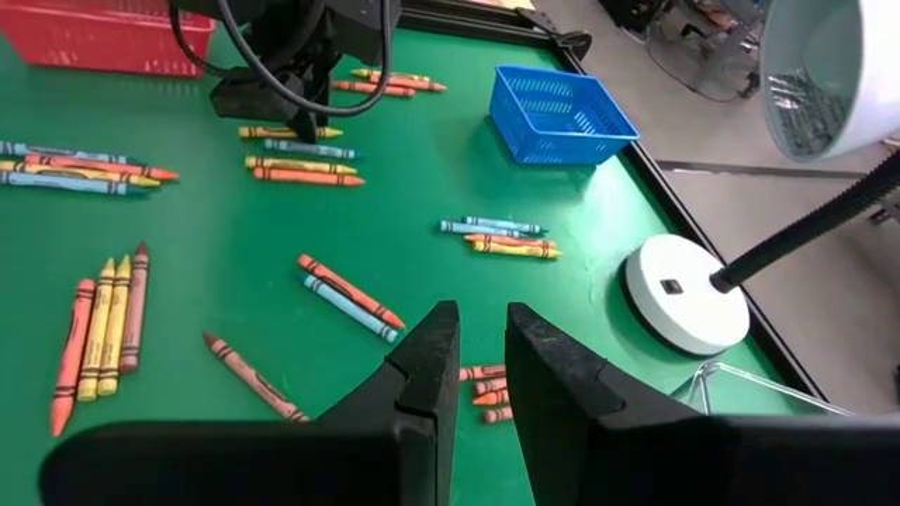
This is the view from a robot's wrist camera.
In an image editor, if I drag the teal crayon @ x=38, y=182 horizontally until it overlaps the gripper, which direction, left or right, do I drag?
Right
Sliding the orange crayon @ x=63, y=395 straight sideways out of the frame, which way is the shorter trip, right or left?
Left
